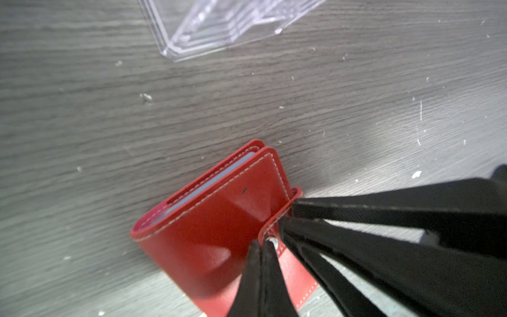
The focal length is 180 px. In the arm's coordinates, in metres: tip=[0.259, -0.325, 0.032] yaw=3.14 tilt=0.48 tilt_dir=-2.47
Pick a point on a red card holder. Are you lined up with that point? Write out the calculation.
Red card holder: at (196, 233)
Where the gripper would land: (244, 234)
Offset right in the image ≈ -0.028 m
Offset up in the image ≈ 0.017 m
Image right, in the arm's axes = (cos(yaw), sin(yaw)) = (cos(3.14), sin(3.14)) = (-1.000, 0.002)
Image up, in the arm's axes = (-sin(yaw), cos(yaw)) = (-0.002, -1.000)
Move = offset right × image right + offset up × image up = -0.028 × (-1.000, 0.002) + 0.017 × (-0.002, -1.000) = (0.028, -0.017) m
Goal = tip + move = (0.259, -0.325) + (0.028, -0.017) = (0.287, -0.342) m
Distance to move = √(0.028² + (-0.017)²) = 0.033 m
Lined up (within 0.02 m)? 0.033 ≥ 0.02, so no
